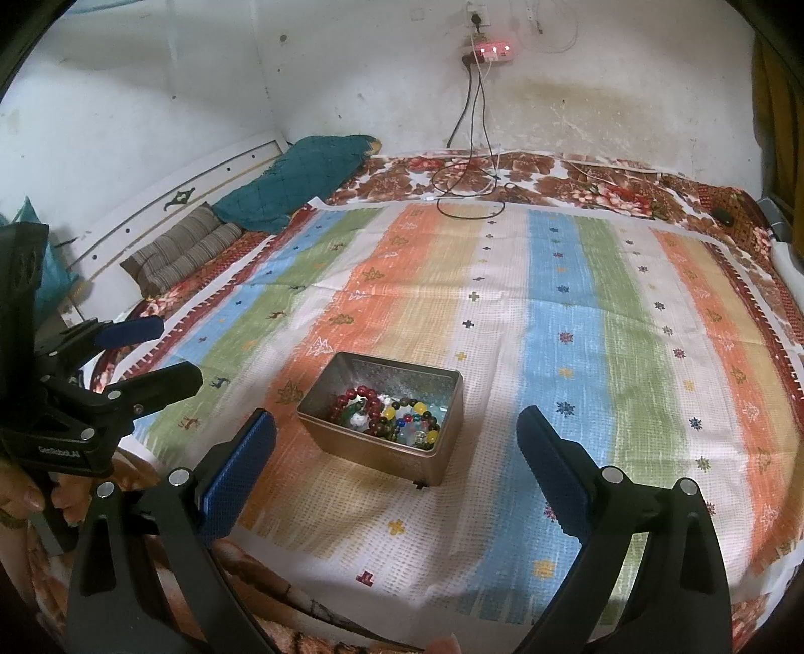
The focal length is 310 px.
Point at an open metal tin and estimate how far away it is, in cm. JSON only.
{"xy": [442, 453], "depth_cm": 25.5}
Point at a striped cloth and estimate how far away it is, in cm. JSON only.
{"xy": [577, 312], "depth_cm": 40.3}
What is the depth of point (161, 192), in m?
0.770
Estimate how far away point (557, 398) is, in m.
0.319
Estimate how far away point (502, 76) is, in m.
0.751
